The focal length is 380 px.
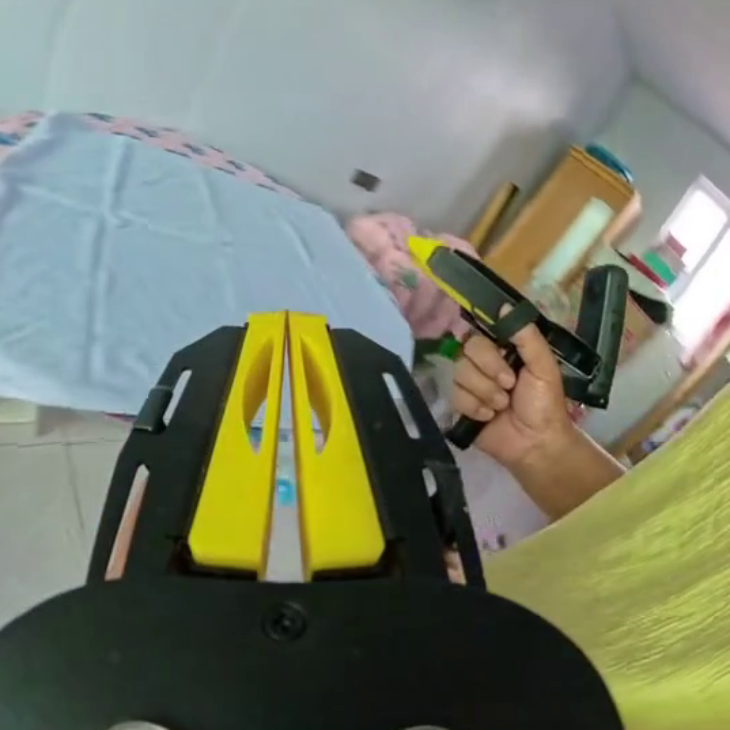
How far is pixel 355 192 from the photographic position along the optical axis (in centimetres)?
195.1

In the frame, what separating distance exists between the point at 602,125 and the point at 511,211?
3.875 feet

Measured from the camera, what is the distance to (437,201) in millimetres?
2378

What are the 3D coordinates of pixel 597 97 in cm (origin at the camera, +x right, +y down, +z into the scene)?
(190.7, -193.5, 225.4)

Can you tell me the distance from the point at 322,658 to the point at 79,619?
0.121ft

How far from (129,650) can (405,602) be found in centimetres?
4.2

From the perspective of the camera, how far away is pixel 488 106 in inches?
73.49

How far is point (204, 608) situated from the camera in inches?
1.88

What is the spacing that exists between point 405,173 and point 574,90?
150.5 centimetres

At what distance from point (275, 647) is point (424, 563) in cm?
3.1

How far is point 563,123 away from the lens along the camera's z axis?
2313 millimetres

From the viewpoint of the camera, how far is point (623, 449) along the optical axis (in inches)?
110.77

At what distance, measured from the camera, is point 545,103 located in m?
2.065

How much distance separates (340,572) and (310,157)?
6.198 feet

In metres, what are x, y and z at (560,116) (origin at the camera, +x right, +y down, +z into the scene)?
(1.484, -1.681, 2.230)

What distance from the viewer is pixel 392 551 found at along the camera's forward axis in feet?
0.228

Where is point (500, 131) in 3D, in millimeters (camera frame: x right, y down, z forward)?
(913, -1409, 2080)

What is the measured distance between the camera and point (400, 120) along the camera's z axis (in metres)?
1.697
